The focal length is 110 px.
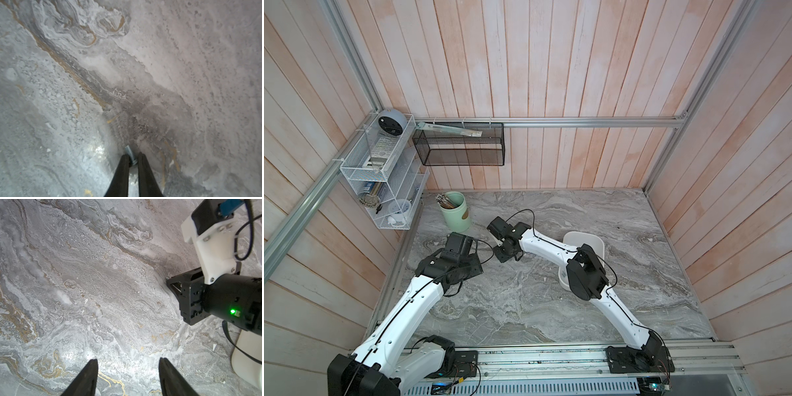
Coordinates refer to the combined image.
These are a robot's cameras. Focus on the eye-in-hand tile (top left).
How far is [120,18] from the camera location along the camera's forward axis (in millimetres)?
90

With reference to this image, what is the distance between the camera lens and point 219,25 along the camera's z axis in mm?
86

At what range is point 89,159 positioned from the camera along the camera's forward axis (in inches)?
4.00

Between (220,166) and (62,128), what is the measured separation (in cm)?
14.3

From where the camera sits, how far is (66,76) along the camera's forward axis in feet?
0.319

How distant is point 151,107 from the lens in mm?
94

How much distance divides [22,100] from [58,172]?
0.228 feet

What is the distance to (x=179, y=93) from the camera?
92 millimetres

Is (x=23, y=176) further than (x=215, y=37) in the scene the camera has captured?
Yes

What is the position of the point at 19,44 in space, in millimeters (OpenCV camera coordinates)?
(-97, -44, 98)

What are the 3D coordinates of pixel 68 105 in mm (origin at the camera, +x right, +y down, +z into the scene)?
(-55, 6, 99)

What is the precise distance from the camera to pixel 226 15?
0.085 m

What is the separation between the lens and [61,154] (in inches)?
4.06

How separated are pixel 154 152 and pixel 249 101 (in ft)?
0.294

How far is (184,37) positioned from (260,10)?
0.061 metres
